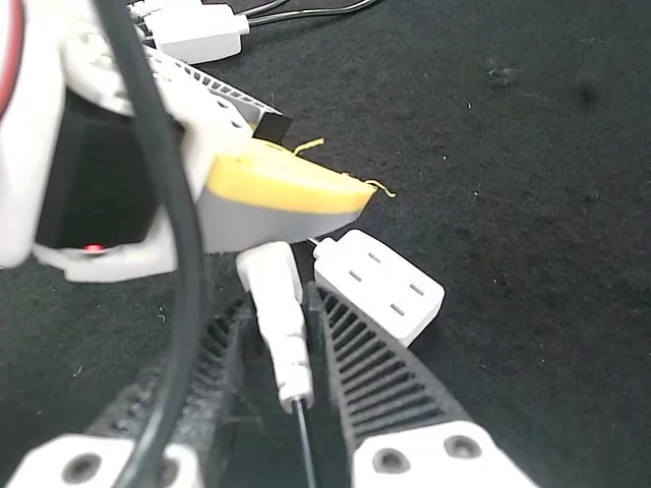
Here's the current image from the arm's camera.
As far as I can tell, point (532,435) is 16.9 centimeters from the camera.
The distance of point (462,236) from point (532,435) is about 8.7 centimeters.
The distance between the camera and point (613,84) comes out to 26.8 centimeters.
Looking at point (364,315) and point (388,173), what sits nearer the lens is point (364,315).
The photo places point (462,236) at a depth of 21.5 centimeters.
Going straight from point (364,315) to point (388,173) covers 13.8 centimeters.
Looking through the camera, point (63,412) is about 17.8 centimeters away.
